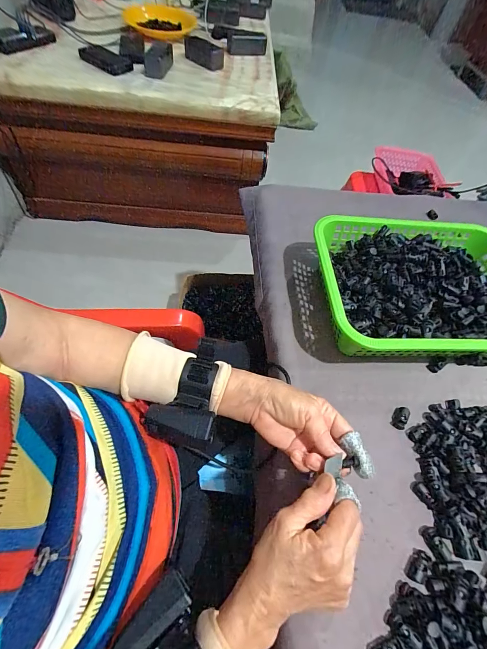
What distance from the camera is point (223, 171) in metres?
1.031

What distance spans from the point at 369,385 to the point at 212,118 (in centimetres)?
84.6

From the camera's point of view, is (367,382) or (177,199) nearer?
(367,382)

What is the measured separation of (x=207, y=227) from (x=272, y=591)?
3.838 ft

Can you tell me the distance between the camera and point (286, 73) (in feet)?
5.066

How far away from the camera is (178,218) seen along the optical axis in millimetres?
1201

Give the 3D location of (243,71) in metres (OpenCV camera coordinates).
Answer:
(-0.001, -0.766, 0.936)

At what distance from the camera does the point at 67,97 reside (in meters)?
0.805

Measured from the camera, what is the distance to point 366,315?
375 millimetres

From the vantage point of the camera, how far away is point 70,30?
90.6cm

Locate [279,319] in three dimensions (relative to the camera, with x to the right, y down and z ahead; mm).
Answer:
(50, -7, 436)

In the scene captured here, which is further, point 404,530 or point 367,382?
point 367,382

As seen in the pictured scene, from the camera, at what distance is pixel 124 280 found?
116.0 centimetres

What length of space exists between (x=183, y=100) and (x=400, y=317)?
841 mm

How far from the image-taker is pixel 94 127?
89.3 cm

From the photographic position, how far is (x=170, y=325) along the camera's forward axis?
16.98 inches

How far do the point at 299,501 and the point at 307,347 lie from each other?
194 mm

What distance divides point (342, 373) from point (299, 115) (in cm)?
179.2

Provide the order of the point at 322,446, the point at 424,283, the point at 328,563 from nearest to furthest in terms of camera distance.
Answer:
the point at 328,563, the point at 322,446, the point at 424,283

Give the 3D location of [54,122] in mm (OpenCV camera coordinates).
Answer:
(-535, -572, 876)

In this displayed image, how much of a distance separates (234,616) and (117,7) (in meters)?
1.582

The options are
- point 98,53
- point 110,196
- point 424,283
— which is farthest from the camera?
point 110,196

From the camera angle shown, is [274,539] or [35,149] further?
[35,149]
